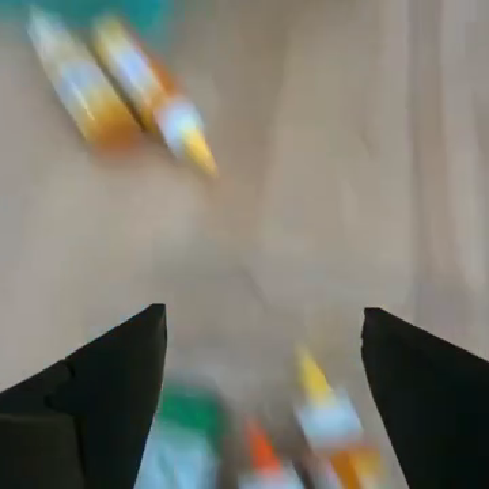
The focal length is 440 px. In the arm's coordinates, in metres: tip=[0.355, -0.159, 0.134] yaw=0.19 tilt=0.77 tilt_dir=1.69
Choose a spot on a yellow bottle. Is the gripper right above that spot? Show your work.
Yellow bottle: at (167, 113)
Going straight down, the gripper lands at: (223, 390)
Gap right in the image ≈ -0.036 m
Gap up in the image ≈ 0.165 m
Image right, in the arm's axes = (cos(yaw), sin(yaw)) = (cos(0.19), sin(0.19)) = (0.982, 0.189)
Image up, in the arm's axes = (-sin(yaw), cos(yaw)) = (-0.189, 0.982)
Move = gap right * image right + gap up * image up = -0.036 * (0.982, 0.189) + 0.165 * (-0.189, 0.982) = (-0.067, 0.155) m
New position = tip + move = (0.355, -0.159) + (-0.067, 0.155) = (0.288, -0.004) m
Distance to move = sqrt((-0.067)^2 + 0.155^2) = 0.169 m
Lined up (within 0.02 m)? 0.169 >= 0.02, so no
